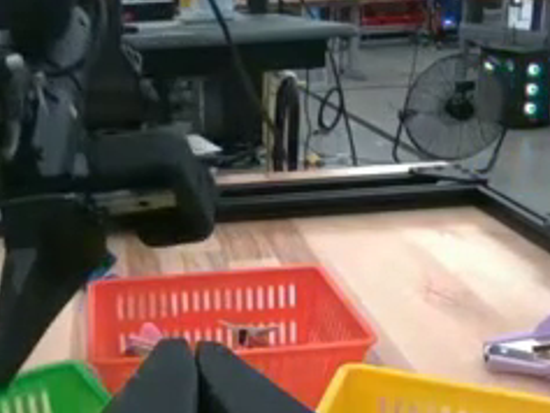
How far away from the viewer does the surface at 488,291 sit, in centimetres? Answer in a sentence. The depth of the surface at 488,291 is 61.2 cm.
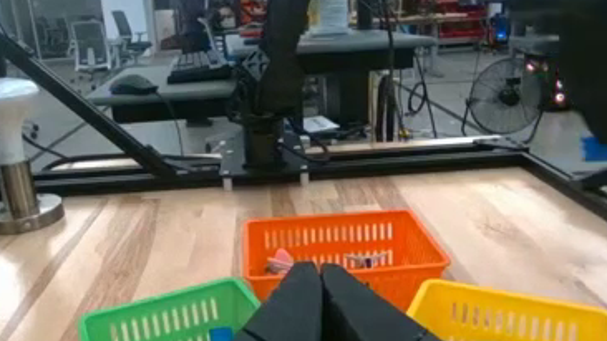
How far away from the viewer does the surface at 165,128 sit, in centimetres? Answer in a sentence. The depth of the surface at 165,128 is 115.1 cm.
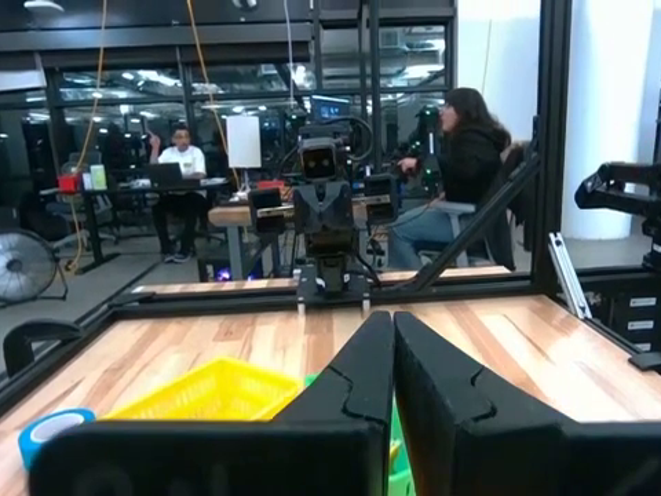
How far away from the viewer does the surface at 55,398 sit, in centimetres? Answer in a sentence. The depth of the surface at 55,398 is 51.4 cm.
